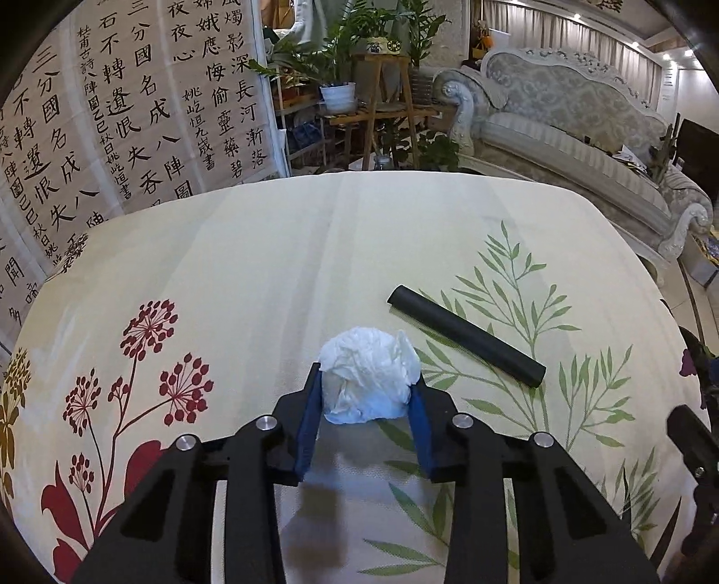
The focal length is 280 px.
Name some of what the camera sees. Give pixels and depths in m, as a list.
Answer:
- black tube [465, 335]: 0.135 m
- crumpled white tissue [369, 375]: 0.099 m
- floral tablecloth [270, 270]: 0.180 m

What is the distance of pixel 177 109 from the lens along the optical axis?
52.1 centimetres

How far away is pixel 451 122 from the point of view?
1321mm

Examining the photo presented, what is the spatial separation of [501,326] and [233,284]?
0.172 meters

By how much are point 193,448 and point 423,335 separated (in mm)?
119

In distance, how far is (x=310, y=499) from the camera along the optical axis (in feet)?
0.304

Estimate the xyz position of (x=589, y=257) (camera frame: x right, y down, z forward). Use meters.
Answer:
(0.201, -0.040, 0.181)

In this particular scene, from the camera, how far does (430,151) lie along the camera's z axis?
122.5 cm

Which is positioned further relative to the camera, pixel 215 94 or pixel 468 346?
pixel 215 94

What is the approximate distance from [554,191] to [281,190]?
0.312 m

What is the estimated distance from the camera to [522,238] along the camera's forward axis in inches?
7.69

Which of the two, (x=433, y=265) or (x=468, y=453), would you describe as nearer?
(x=468, y=453)

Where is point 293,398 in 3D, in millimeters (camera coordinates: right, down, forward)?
(-25, 34, 91)

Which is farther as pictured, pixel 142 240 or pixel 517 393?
pixel 142 240

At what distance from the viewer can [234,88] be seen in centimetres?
62.5

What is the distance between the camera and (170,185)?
2.117 ft

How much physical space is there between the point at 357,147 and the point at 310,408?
4.746 ft

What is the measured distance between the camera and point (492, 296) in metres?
0.159
